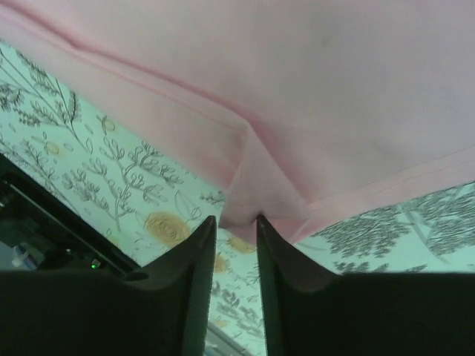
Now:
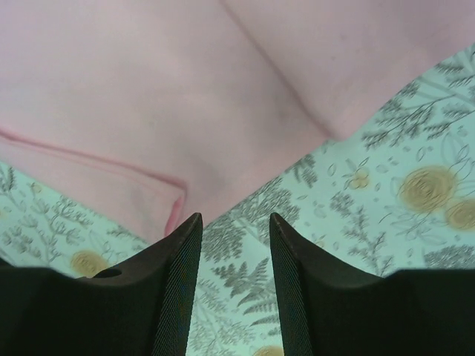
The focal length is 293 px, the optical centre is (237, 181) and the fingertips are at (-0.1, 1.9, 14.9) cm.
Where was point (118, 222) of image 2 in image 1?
[217, 187]
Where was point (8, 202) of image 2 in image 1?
[70, 138]
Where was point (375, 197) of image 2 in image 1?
out of view
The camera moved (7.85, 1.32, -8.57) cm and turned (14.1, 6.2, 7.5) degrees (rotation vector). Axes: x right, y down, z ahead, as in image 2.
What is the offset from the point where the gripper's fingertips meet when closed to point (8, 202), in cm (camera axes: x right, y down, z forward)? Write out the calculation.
Match in image 1: (70, 138)
Lens distortion: small
Without the rotation = (70, 138) rotated by (-14.1, -6.2, -7.5) degrees = (25, 236)
Disparity in y = 236 − 202 = 34 px
Pixels from centre = 236 − 181 = 55 px
Depth = (focal length × move down − pixels from centre × move ahead) ÷ disparity = (293 × 1.32 − 55 × (-8.57)) ÷ 34 = (386.76 − (-471.35)) ÷ 34 = 858.11 ÷ 34 = 25.2 cm
Right of the camera ≈ -20.0 cm
Down from the camera ≈ 1.9 cm
From the fingertips = (right, down, depth) − fingertips = (-20.0, 1.9, 25.2) − (-0.1, 1.9, 14.9) = (-19.9, 0.0, 10.3) cm
Between the fingers? no
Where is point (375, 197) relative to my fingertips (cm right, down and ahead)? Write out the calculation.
Match in image 1: out of view, so can't triangulate
Depth ≈ 22.6 cm
Right of the camera ≈ 10.8 cm
Down from the camera ≈ 1.3 cm
From the fingertips = (right, down, depth) − fingertips = (10.8, 1.3, 22.6) − (-0.1, 1.9, 14.9) = (10.9, -0.6, 7.7) cm
Between the fingers? no
